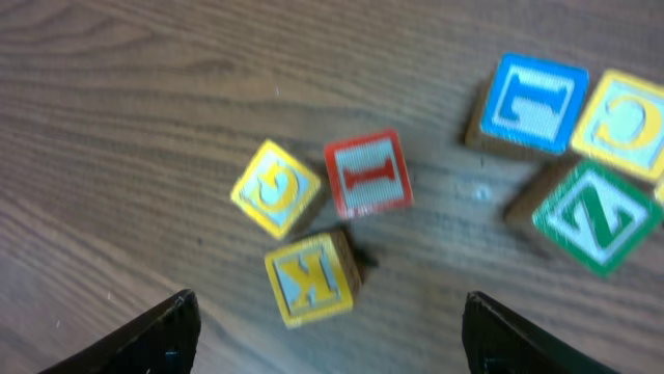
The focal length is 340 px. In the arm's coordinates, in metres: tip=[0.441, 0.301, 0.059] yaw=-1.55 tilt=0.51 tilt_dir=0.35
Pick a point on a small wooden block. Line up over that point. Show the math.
Small wooden block: pixel (312, 269)
Going straight down, the gripper lands at: (345, 281)
Error right in the image ≈ -0.013 m
Error up in the image ≈ 0.004 m
Image right, in the arm's axes = (cos(yaw), sin(yaw)) = (cos(-1.55), sin(-1.55)) = (0.021, -1.000)
Image up, in the arm's axes = (-sin(yaw), cos(yaw)) = (1.000, 0.021)
Move = error right * image right + error up * image up = -0.013 * (0.021, -1.000) + 0.004 * (1.000, 0.021) = (0.004, 0.013) m
Goal = tip + move = (0.441, 0.301) + (0.004, 0.013) = (0.445, 0.314) m
Length of the move = sqrt(0.004^2 + 0.013^2) = 0.014 m
Lined up to begin with (within 0.02 m)? 0.014 < 0.02, so yes
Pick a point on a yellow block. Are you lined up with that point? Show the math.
Yellow block: pixel (277, 186)
Going straight down, the gripper lands at: (345, 281)
Error right in the image ≈ -0.028 m
Error up in the image ≈ 0.037 m
Image right, in the arm's axes = (cos(yaw), sin(yaw)) = (cos(-1.55), sin(-1.55)) = (0.021, -1.000)
Image up, in the arm's axes = (-sin(yaw), cos(yaw)) = (1.000, 0.021)
Move = error right * image right + error up * image up = -0.028 * (0.021, -1.000) + 0.037 * (1.000, 0.021) = (0.036, 0.029) m
Goal = tip + move = (0.441, 0.301) + (0.036, 0.029) = (0.477, 0.330) m
Length of the move = sqrt(0.036^2 + 0.029^2) = 0.046 m
Lined up (within 0.02 m)? 0.046 >= 0.02, so no
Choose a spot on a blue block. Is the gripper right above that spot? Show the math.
Blue block: pixel (537, 87)
Going straight down, the gripper lands at: (345, 281)
Error right in the image ≈ 0.070 m
Error up in the image ≈ 0.072 m
Image right, in the arm's axes = (cos(yaw), sin(yaw)) = (cos(-1.55), sin(-1.55)) = (0.021, -1.000)
Image up, in the arm's axes = (-sin(yaw), cos(yaw)) = (1.000, 0.021)
Move = error right * image right + error up * image up = 0.070 * (0.021, -1.000) + 0.072 * (1.000, 0.021) = (0.073, -0.068) m
Goal = tip + move = (0.441, 0.301) + (0.073, -0.068) = (0.514, 0.233) m
Length of the move = sqrt(0.073^2 + (-0.068)^2) = 0.100 m
Lined up (within 0.02 m)? 0.100 >= 0.02, so no
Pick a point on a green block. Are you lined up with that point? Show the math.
Green block: pixel (598, 216)
Going straight down, the gripper lands at: (345, 281)
Error right in the image ≈ 0.087 m
Error up in the image ≈ 0.026 m
Image right, in the arm's axes = (cos(yaw), sin(yaw)) = (cos(-1.55), sin(-1.55)) = (0.021, -1.000)
Image up, in the arm's axes = (-sin(yaw), cos(yaw)) = (1.000, 0.021)
Move = error right * image right + error up * image up = 0.087 * (0.021, -1.000) + 0.026 * (1.000, 0.021) = (0.028, -0.086) m
Goal = tip + move = (0.441, 0.301) + (0.028, -0.086) = (0.469, 0.215) m
Length of the move = sqrt(0.028^2 + (-0.086)^2) = 0.090 m
Lined up (within 0.02 m)? 0.090 >= 0.02, so no
